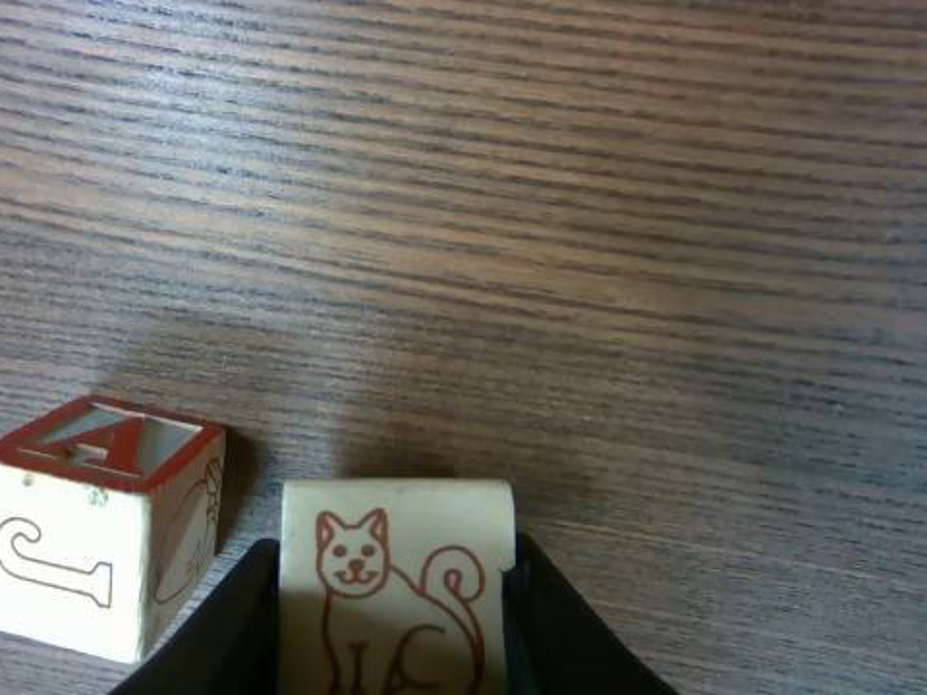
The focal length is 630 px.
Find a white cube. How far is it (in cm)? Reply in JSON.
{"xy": [97, 481], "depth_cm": 9.1}
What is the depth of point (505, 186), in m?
0.101
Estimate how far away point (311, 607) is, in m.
0.081
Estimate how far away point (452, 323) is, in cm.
10.7
